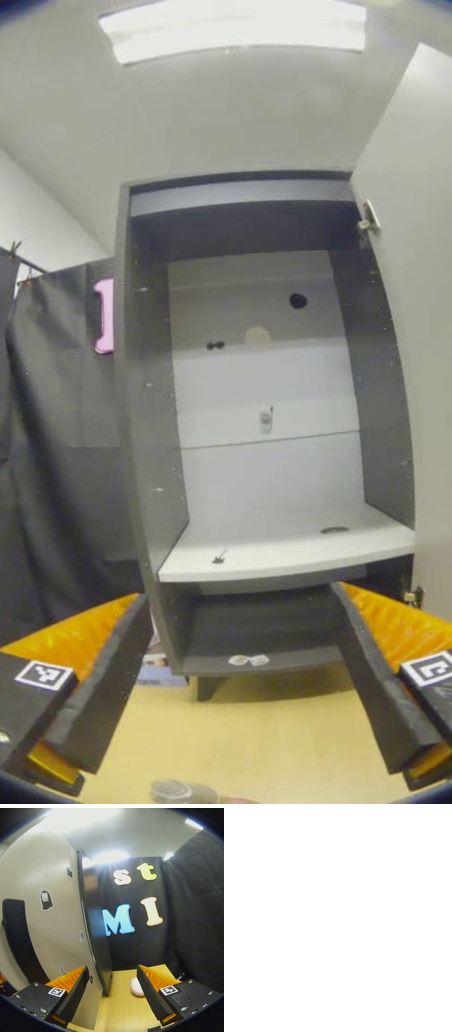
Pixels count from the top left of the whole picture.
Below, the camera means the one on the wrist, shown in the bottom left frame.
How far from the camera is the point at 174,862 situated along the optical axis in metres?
0.737

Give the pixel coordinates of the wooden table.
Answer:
(120, 1006)

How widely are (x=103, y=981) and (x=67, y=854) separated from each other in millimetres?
623

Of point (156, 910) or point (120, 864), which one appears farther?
point (120, 864)

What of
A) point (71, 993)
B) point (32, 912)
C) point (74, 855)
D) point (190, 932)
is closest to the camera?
point (71, 993)

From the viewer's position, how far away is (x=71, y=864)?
29.6cm

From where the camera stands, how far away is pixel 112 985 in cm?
54.0

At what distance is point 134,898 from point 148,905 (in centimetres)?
15.6

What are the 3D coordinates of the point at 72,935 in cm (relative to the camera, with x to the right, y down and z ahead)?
(-11.0, 4.8, 25.9)

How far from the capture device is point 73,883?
31.4 cm

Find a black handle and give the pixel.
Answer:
(18, 941)

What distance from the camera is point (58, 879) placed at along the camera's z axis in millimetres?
216

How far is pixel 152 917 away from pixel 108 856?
1.147 metres

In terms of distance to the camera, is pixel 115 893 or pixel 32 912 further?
pixel 115 893

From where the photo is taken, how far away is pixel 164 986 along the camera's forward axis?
0.229 feet

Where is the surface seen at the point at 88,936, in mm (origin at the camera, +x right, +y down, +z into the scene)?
(-91, 75, 379)

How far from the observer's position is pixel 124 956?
87.1 centimetres

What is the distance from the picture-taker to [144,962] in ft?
2.725

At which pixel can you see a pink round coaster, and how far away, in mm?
(135,986), 410 mm

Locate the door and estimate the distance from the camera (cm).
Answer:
[52,932], 17.4 cm

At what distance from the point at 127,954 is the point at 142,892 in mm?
713
